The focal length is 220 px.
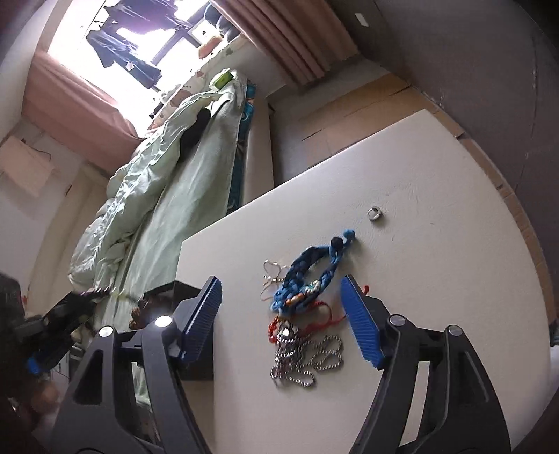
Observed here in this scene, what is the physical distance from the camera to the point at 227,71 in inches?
39.43

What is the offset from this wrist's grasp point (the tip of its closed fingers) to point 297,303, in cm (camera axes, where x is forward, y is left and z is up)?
(3.5, -1.3, -2.7)

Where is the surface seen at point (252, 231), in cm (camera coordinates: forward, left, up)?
(27.2, 3.5, -1.0)

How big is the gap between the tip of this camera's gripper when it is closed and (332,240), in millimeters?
72

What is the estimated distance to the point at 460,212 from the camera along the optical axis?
12.4 centimetres

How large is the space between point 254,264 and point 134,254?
1.903 feet

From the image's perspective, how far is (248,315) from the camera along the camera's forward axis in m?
0.214

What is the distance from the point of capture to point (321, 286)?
0.166 meters

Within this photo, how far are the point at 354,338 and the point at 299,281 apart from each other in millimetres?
69

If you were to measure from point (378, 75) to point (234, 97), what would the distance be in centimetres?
86.5

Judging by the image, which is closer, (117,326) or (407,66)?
(117,326)

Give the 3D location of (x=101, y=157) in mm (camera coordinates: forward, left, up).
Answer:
(1621, 1899, 707)

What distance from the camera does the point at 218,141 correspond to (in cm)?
65.1

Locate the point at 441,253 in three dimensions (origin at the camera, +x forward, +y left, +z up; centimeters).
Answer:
(12.4, -11.9, -2.2)

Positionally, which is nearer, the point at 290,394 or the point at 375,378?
the point at 375,378

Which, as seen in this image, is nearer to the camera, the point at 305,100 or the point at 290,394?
the point at 290,394

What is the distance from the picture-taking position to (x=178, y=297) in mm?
213

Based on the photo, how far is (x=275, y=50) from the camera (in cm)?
109.3

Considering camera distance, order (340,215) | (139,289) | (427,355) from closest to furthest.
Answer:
(427,355)
(340,215)
(139,289)

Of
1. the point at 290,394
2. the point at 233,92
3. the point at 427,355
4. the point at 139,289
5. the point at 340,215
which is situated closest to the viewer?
the point at 427,355

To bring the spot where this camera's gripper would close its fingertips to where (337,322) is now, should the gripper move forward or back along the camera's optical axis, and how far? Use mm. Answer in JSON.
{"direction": "forward", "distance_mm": 25}

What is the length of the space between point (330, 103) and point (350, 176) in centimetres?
115.5

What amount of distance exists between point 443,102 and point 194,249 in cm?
99.2

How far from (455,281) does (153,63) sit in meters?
3.045

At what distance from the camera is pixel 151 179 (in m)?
0.659

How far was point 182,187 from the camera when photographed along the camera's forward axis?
0.549 meters

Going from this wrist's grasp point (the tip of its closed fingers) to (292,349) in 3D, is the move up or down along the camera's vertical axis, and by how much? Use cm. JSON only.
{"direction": "down", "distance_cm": 7.0}
